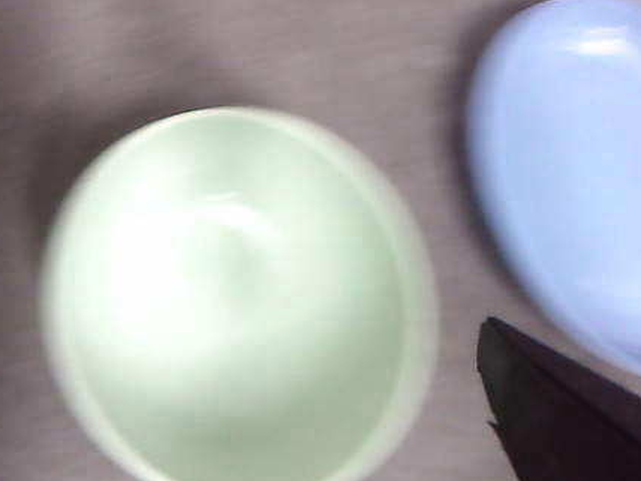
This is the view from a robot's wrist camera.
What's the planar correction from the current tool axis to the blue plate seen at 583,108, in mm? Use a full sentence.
In the gripper's own frame, pointing the fingers straight at the blue plate seen at 583,108 calls for a shift of 190 millimeters to the right and 23 millimeters down.
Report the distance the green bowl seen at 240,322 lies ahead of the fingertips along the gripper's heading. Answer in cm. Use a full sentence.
Along where the gripper points, the separation between its tips and the green bowl seen at 240,322 is 13.9 centimeters.
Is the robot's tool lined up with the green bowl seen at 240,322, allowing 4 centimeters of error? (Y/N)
N.
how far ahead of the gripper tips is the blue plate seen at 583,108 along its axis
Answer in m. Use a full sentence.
For the fingertips to be even with the blue plate seen at 583,108, the arm must advance 0.254 meters.
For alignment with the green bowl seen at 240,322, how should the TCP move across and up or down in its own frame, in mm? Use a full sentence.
To line the gripper up with the green bowl seen at 240,322 in its own frame, it should move 3 millimeters to the right and 85 millimeters down.
